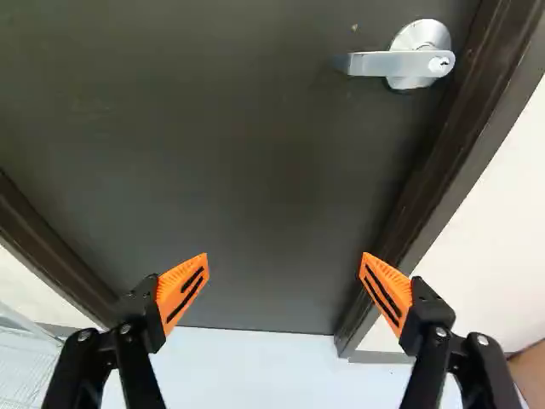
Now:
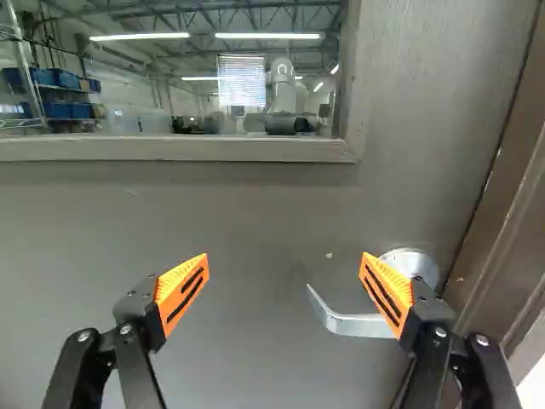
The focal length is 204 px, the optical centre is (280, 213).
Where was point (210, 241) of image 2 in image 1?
[240, 21]
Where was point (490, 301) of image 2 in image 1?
[490, 60]
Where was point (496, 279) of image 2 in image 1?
[497, 36]
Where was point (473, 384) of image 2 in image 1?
on the gripper
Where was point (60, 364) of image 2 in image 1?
on the gripper
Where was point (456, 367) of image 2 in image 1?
on the gripper
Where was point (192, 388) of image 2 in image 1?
[224, 204]
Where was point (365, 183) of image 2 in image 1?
out of view
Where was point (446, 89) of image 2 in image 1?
out of view
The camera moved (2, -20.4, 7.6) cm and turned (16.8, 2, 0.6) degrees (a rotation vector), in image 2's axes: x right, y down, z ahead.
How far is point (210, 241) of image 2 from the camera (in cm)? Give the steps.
Match in image 1: (240, 21)
Lens distortion: small
Corrected for the turn = (240, 21) rotated by (-16.8, -2, -0.6) degrees = (239, 111)
Disparity in y = 111 - 241 = -130 px
Pixels from centre = 111 - 213 = -102 px
Depth = (focal length * move down - pixels from centre * move ahead) / disparity = (204 * (-20.4) - (-102) * 7.6) / (-130) = (-4161.6 - (-775.2)) / (-130) = -3386.4 / (-130) = 26.0 cm
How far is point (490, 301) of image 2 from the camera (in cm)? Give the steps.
Match in image 1: (490, 60)
Lens distortion: too large to triangulate
Depth: about 21.0 cm
